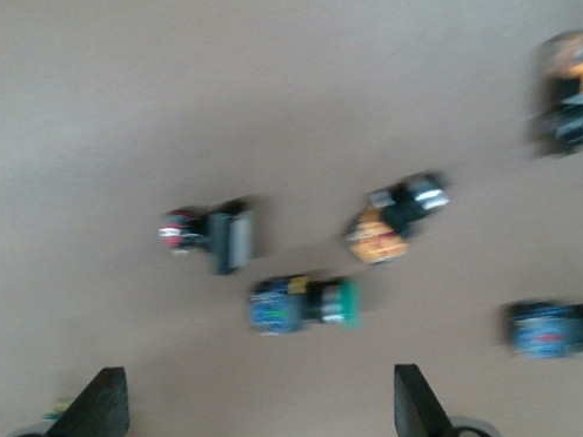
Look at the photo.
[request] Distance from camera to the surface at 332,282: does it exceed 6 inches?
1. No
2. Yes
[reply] 2.
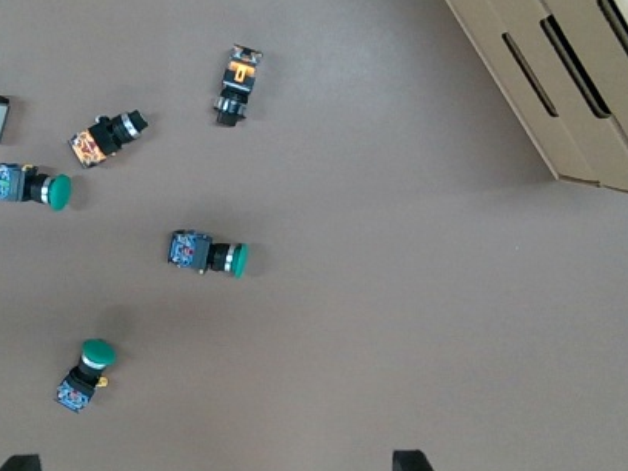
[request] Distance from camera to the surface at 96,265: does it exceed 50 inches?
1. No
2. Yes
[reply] 1.
